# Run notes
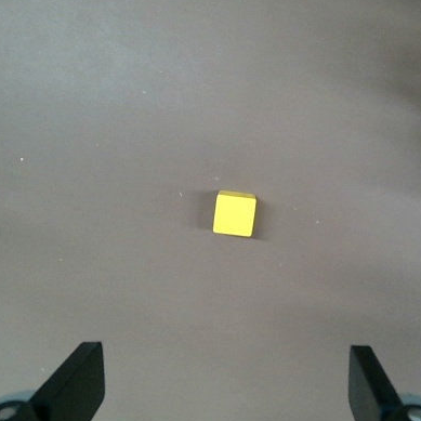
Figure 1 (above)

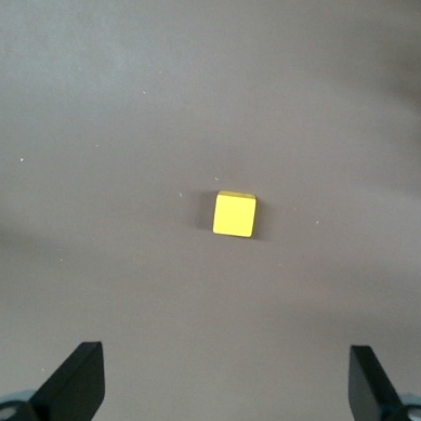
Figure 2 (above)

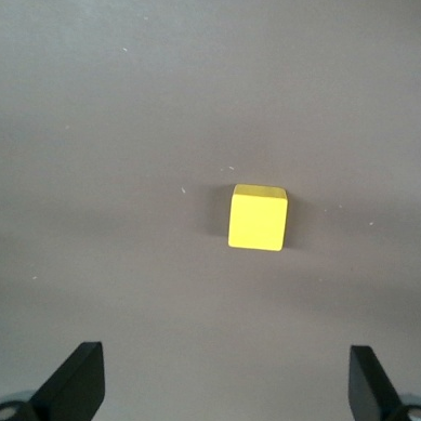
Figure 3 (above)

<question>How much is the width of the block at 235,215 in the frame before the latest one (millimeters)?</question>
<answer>54 millimeters.</answer>
